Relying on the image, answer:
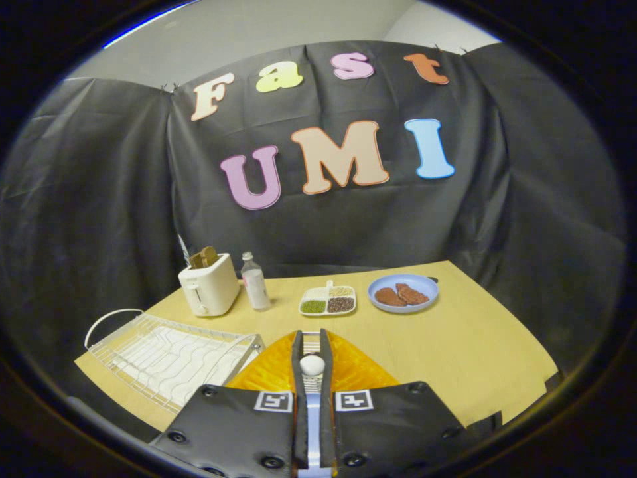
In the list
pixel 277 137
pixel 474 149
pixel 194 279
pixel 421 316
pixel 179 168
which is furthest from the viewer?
pixel 179 168

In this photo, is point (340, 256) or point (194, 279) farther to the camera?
point (340, 256)

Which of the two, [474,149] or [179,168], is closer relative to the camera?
[474,149]

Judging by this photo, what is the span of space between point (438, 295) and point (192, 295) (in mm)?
691

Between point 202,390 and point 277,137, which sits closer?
point 202,390

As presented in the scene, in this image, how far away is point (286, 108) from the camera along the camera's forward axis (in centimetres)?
77.0

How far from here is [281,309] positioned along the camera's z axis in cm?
57.8

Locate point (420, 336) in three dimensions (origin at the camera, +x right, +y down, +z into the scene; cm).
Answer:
(21.7, 23.2, 37.9)

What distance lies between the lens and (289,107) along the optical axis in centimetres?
76.7

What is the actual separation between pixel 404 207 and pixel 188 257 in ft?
3.509

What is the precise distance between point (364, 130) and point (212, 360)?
967 mm

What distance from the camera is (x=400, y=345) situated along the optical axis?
0.369 meters

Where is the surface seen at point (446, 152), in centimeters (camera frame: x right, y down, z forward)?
(50.3, -39.4, 67.9)

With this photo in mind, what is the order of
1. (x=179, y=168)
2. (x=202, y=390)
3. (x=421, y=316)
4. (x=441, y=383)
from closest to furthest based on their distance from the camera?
(x=202, y=390) < (x=441, y=383) < (x=421, y=316) < (x=179, y=168)

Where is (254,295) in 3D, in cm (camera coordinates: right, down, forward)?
(-17.6, 17.6, 56.2)

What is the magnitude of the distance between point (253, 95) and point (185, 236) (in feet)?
2.895

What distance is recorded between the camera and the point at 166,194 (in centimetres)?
90.4

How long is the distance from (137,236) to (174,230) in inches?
8.94

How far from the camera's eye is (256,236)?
0.948m

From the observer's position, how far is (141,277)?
28.94 inches

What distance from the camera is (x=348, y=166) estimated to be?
78.6 centimetres

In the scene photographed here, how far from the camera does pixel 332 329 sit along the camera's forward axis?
465 mm

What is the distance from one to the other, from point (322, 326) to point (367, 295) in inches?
6.94
